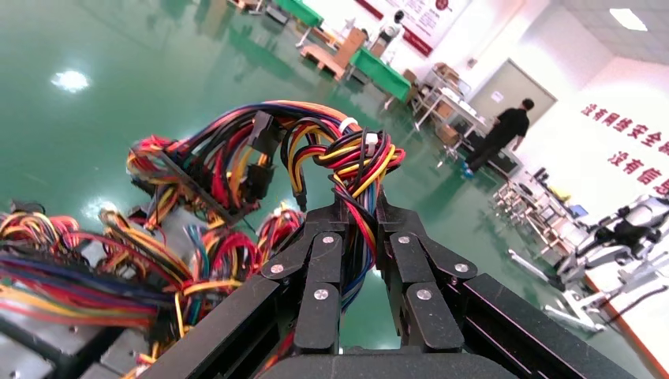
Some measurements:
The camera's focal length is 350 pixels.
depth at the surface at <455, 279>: 0.097m
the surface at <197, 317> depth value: 0.213m
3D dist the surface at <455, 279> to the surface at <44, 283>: 0.213m
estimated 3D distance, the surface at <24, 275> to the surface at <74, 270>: 0.021m
